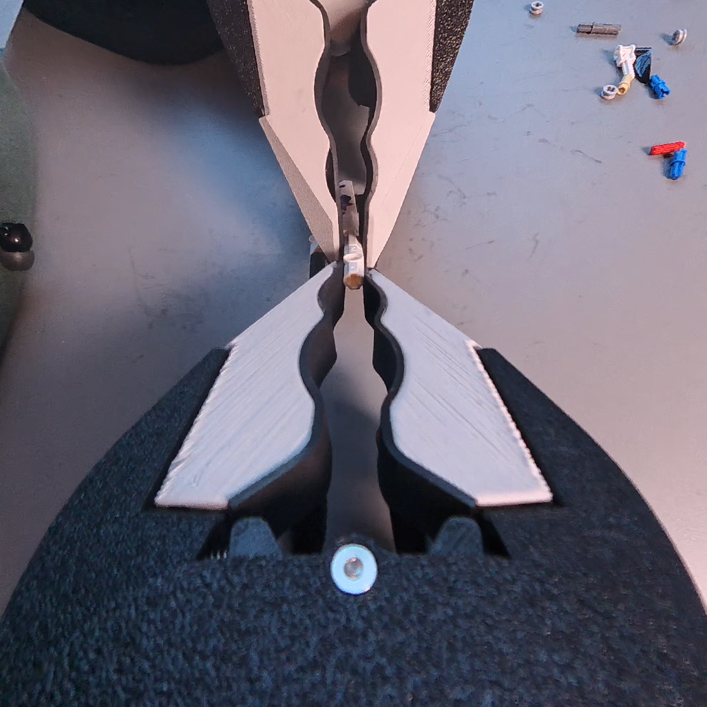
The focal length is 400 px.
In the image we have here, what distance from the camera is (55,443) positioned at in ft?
0.569

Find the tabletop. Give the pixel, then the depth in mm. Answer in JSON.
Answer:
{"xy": [553, 247], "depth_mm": 182}

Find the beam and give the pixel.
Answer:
(346, 200)

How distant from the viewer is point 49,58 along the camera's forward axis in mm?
255

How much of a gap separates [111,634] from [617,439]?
0.165 metres

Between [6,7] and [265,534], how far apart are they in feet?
1.456

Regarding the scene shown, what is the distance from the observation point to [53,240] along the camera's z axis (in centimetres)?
20.7

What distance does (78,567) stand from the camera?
59mm

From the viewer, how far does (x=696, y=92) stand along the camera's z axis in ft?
0.664

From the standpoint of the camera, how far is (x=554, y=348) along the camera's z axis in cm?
16.8

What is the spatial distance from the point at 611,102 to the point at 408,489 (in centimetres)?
24.6

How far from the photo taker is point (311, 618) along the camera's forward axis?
5.1 centimetres

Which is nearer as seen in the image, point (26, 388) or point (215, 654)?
point (215, 654)

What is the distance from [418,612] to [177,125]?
267 mm

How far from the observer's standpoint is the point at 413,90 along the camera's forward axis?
134mm

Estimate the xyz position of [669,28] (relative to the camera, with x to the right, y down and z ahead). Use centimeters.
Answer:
(19.0, -19.6, 21.9)

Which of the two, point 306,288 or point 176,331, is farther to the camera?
point 176,331

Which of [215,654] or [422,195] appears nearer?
[215,654]

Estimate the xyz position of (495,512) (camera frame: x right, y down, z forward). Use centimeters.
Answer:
(2.2, 2.4, 6.6)
